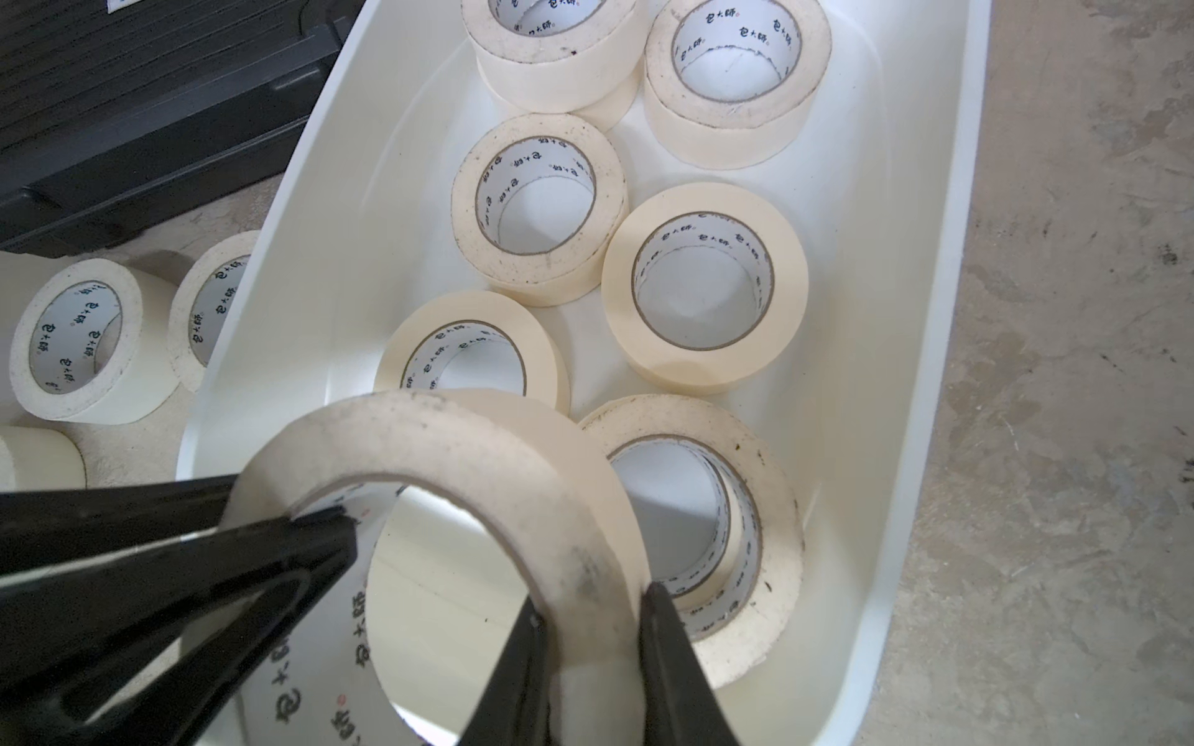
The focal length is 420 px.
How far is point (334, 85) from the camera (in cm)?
24.1
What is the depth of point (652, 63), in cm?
27.5
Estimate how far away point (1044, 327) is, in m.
0.247
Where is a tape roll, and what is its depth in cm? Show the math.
Position in the image: (723, 117)
Opposite edges: (645, 84), (819, 84)
Apparent span = 819 - 645 = 174 px
Physical span ≈ 10.6 cm
Depth = focal length * physical span / apparent span = 420 * 10.6 / 174 = 25.6 cm
